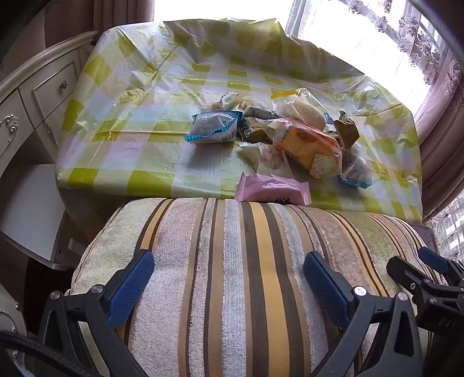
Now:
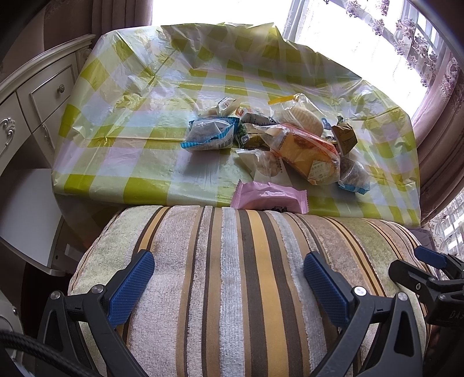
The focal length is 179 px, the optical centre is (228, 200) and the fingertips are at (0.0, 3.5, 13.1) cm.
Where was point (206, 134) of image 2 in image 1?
[210, 127]
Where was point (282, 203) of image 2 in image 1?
[285, 194]
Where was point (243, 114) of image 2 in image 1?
[246, 108]
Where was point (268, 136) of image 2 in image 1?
[271, 129]
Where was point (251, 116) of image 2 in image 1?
[254, 110]
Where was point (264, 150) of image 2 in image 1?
[266, 144]
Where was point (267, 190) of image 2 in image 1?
[270, 181]
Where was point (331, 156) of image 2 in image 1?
[333, 150]
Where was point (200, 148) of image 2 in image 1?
[203, 141]
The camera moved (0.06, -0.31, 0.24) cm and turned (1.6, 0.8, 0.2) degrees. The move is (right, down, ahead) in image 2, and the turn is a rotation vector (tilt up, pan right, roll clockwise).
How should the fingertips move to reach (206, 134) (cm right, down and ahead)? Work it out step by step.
Match in image 1: (210, 127)
Lens distortion: small
Corrected for the turn = (210, 127) rotated by (-1.6, -0.8, -0.2) degrees = (207, 133)
Disparity in x = 207 - 206 = 1 px, too small to triangulate
Estimated depth ≈ 21.0 cm
Right of the camera ≈ -2.7 cm
Down from the camera ≈ -8.1 cm
Offset = (right, down, depth) - fingertips = (-2.7, -8.1, 21.0) - (0.0, 3.5, 13.1) = (-2.7, -11.6, 7.9) cm
Between the fingers? no
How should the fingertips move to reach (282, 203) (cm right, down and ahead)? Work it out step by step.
Match in image 1: (285, 194)
Lens distortion: small
Corrected for the turn = (285, 194) rotated by (-1.6, -0.8, -0.2) degrees = (282, 199)
Disparity in y = 199 - 203 = -4 px, too small to triangulate
Estimated depth ≈ 18.7 cm
Right of the camera ≈ 5.8 cm
Down from the camera ≈ 0.3 cm
Offset = (right, down, depth) - fingertips = (5.8, 0.3, 18.7) - (0.0, 3.5, 13.1) = (5.8, -3.2, 5.6) cm
Between the fingers? no
